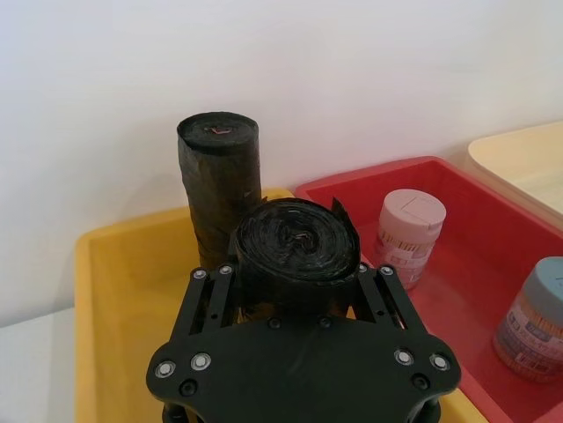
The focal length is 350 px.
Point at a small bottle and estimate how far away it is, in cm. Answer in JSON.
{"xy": [413, 215], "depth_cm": 28.7}
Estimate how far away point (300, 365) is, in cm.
10.8
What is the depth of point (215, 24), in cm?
23.3
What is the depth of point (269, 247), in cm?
14.5
